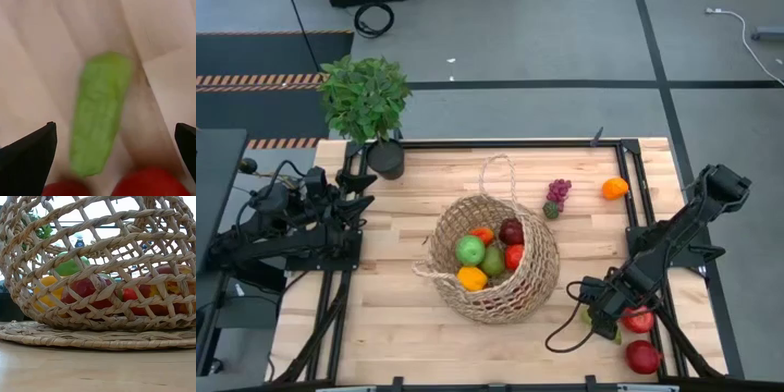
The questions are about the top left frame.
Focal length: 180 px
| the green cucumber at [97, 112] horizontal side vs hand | Left. |
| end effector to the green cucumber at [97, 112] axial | 2 centimeters. |
